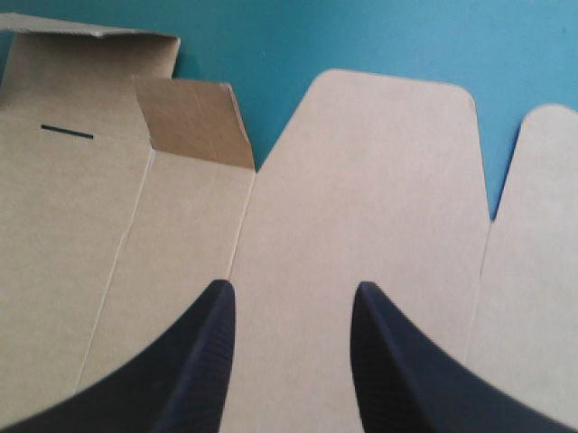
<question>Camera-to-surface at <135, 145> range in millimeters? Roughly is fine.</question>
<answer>approximately 400 mm</answer>
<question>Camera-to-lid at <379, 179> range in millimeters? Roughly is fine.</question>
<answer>approximately 346 mm</answer>
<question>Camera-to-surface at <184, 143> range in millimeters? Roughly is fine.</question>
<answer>approximately 378 mm</answer>
